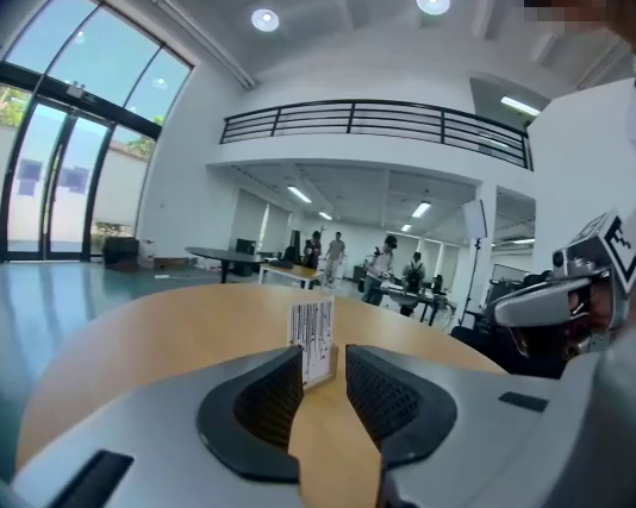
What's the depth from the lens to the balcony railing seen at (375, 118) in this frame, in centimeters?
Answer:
approximately 241.2cm
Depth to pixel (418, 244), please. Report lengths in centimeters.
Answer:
approximately 506.6cm
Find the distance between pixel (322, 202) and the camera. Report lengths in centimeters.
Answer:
approximately 507.9cm
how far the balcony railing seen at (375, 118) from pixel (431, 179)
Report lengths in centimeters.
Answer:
approximately 134.6cm
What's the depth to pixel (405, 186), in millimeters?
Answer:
approximately 3173mm
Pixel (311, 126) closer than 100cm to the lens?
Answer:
no
